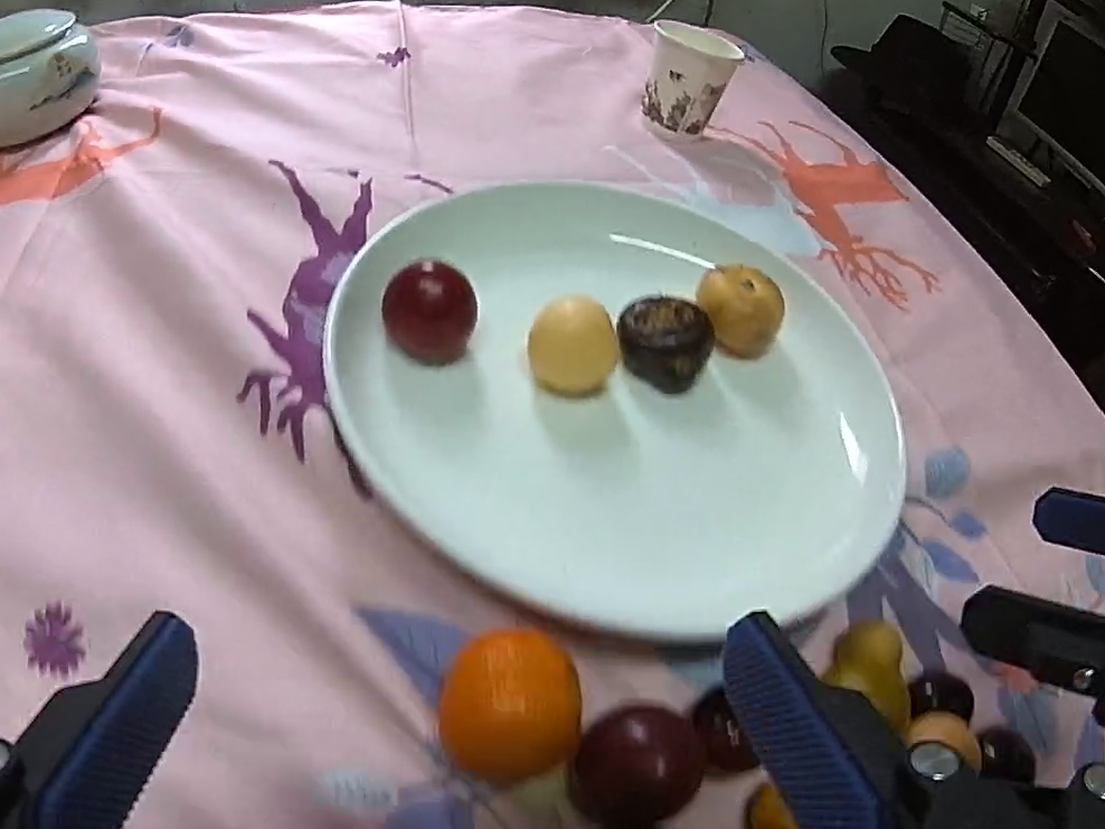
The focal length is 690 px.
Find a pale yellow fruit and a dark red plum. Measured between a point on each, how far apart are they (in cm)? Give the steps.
Pale yellow fruit: pixel (572, 344), depth ~ 27.3 cm
Dark red plum: pixel (430, 312), depth ~ 27.3 cm
Offset across the image ~ 5.8 cm
Depth offset = 27.3 - 27.3 = 0.0 cm
Distance = sqrt(offset across the image**2 + depth offset**2) = sqrt(5.8**2 + 0.0**2) = 5.8 cm
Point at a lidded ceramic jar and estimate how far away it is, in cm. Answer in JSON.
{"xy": [21, 77], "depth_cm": 38.4}
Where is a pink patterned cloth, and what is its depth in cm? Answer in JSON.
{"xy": [9, 430], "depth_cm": 25.5}
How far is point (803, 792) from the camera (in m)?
0.077
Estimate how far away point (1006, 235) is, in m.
0.797
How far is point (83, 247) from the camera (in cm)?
33.7
